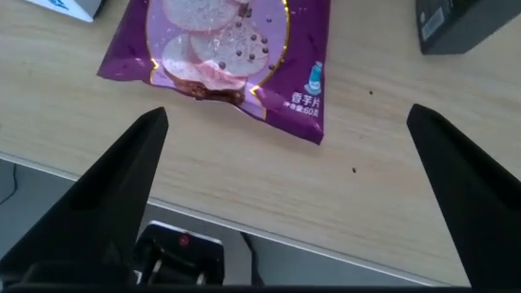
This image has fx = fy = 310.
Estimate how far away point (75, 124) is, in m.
0.258
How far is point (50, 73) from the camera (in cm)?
26.9
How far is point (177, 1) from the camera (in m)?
0.197
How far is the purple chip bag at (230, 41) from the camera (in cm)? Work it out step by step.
Actual span ≈ 14.2 cm
Edge pixels: (117, 31), (325, 50)
Apparent span = √((325 - 117)² + (50 - 31)²) = 209 px
Distance = focal length · actual span / apparent span = 310 · 14.2 / 209 = 21.1 cm
